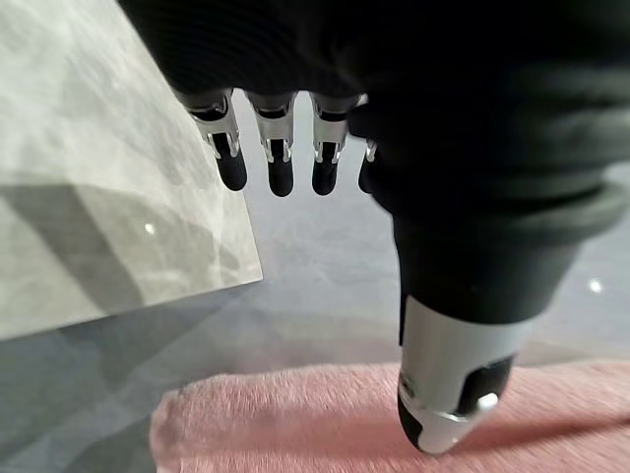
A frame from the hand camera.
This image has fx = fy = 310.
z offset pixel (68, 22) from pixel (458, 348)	0.045 m
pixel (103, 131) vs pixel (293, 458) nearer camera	pixel (103, 131)
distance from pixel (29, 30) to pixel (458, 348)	0.175 m
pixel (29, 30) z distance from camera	0.106 m
